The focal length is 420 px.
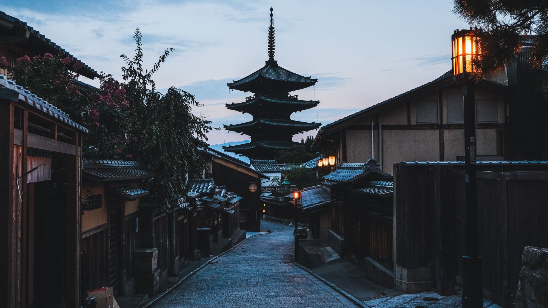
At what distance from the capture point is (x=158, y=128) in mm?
12438

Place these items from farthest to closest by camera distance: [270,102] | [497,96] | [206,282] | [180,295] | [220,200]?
[270,102] → [220,200] → [497,96] → [206,282] → [180,295]

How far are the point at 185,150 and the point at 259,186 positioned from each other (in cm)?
2924

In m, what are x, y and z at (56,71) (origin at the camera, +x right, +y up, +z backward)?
(-5.03, 1.91, -9.69)

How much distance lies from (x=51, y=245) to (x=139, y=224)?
5413 mm

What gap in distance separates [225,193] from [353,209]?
18.2m

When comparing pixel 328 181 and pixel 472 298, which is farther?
pixel 328 181

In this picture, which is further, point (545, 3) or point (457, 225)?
point (457, 225)

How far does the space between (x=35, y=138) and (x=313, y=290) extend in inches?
358

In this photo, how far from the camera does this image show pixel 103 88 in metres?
11.8

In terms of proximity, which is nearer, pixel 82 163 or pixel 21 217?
pixel 21 217

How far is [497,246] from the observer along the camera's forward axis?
7965 mm

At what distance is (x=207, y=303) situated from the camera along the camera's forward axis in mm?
10852

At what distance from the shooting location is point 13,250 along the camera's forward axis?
15.4ft

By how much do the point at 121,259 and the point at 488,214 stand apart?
30.3ft

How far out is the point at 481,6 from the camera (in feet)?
24.3

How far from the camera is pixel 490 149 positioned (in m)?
18.9

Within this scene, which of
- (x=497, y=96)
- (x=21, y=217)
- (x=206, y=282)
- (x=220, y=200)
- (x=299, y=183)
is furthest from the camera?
(x=299, y=183)

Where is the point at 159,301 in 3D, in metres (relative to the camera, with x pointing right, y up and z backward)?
(-3.22, -4.16, -11.80)

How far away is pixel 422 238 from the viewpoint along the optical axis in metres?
10.2

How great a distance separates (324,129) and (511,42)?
461 inches

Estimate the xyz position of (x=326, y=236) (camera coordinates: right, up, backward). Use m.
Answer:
(2.80, -4.41, -22.53)

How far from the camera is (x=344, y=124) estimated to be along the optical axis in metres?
18.6
